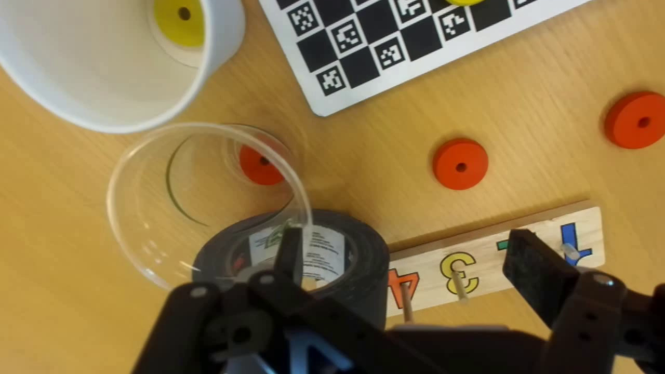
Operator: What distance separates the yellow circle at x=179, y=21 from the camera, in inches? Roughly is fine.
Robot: 9
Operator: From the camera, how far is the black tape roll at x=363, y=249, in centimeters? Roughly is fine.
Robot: 24
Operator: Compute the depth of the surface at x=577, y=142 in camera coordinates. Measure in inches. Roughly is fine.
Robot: 10
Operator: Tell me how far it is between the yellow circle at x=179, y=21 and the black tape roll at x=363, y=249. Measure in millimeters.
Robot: 180
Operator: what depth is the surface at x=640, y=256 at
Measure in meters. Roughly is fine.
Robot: 0.30
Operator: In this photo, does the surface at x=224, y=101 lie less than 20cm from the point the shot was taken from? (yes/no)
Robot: no
